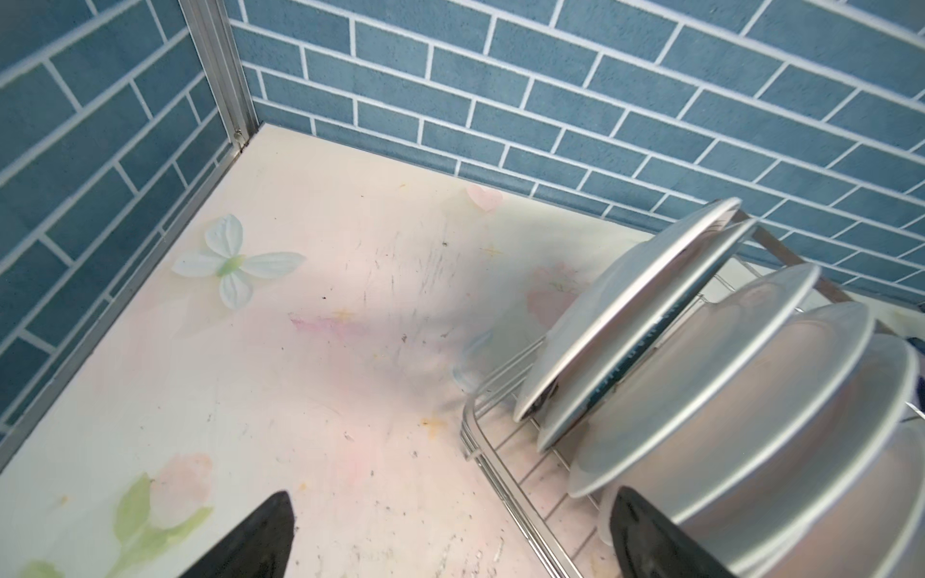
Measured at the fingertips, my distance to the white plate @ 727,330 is 0.17m.
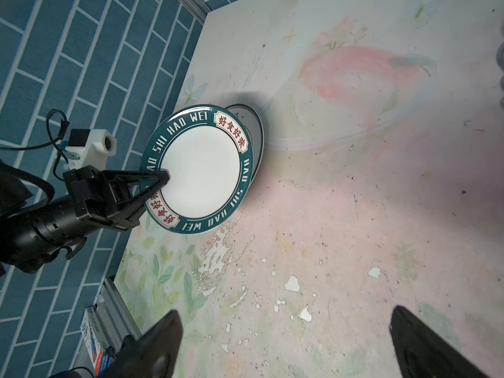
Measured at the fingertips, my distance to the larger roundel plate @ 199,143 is 0.28m.
